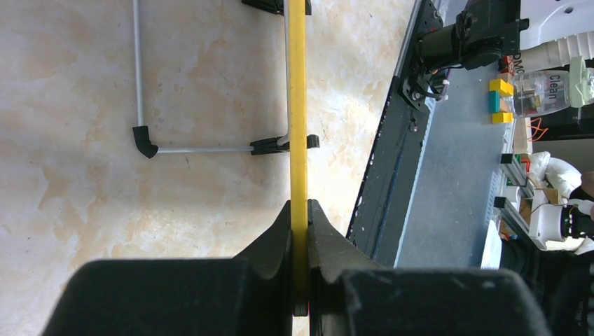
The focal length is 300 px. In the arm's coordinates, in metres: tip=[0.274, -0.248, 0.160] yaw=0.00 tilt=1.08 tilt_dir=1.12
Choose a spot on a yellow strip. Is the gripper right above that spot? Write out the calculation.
Yellow strip: at (295, 13)
Where the gripper would land: (194, 195)
Error right in the image ≈ -0.036 m (measured in the arm's xy plane; from this camera angle, the point appears right of the landing spot)
Error up in the image ≈ 0.067 m
Image right, in the arm's axes = (cos(yaw), sin(yaw)) = (cos(0.00), sin(0.00)) = (1.000, 0.000)
Image up, in the arm's axes = (-sin(yaw), cos(yaw)) = (0.000, 1.000)
Move = error right · image right + error up · image up = -0.036 · (1.000, 0.000) + 0.067 · (0.000, 1.000) = (-0.036, 0.067) m
Target = tip + move = (0.274, -0.248) + (-0.036, 0.067) = (0.238, -0.181) m
Length of the move = √((-0.036)² + 0.067²) = 0.076 m
Lined up (within 0.02 m)? 0.076 ≥ 0.02, so no
